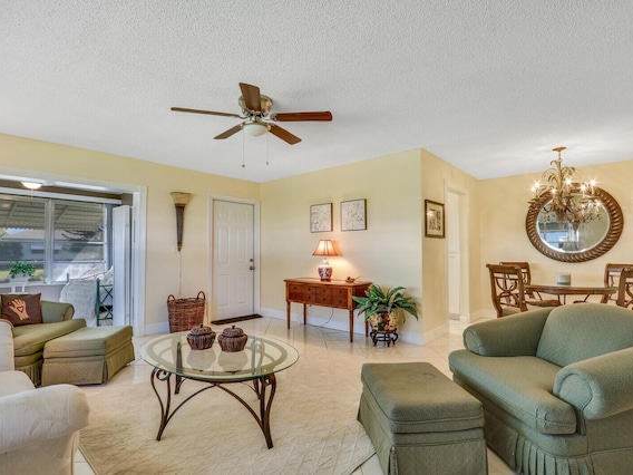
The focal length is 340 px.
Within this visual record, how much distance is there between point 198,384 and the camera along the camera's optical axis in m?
2.84

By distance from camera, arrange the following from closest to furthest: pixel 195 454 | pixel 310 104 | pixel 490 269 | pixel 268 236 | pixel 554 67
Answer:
pixel 195 454
pixel 554 67
pixel 310 104
pixel 490 269
pixel 268 236

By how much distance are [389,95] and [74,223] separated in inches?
235

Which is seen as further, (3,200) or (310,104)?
(3,200)

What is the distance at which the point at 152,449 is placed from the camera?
194 cm

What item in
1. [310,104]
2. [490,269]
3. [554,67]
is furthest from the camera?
[490,269]

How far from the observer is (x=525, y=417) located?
1.60m

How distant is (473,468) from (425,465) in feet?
0.77

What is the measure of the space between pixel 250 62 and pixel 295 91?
18.3 inches

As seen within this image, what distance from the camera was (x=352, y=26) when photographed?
1.88m

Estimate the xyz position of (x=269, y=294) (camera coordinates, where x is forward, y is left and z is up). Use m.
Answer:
(5.82, 0.81, -0.98)

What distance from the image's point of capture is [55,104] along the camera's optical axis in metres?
2.86

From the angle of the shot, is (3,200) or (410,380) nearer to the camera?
(410,380)

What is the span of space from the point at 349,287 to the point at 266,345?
6.11ft

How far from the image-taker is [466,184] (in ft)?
17.4

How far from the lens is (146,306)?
455cm

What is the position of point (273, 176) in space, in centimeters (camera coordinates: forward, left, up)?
(557, 70, 99)

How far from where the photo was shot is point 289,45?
205cm

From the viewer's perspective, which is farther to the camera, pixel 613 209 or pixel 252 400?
pixel 613 209

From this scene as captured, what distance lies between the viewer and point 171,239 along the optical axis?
15.9 feet

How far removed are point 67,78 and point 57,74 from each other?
0.06 metres

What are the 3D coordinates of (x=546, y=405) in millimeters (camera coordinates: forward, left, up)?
(1517, -1028, -750)

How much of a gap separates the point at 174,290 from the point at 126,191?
1482 millimetres
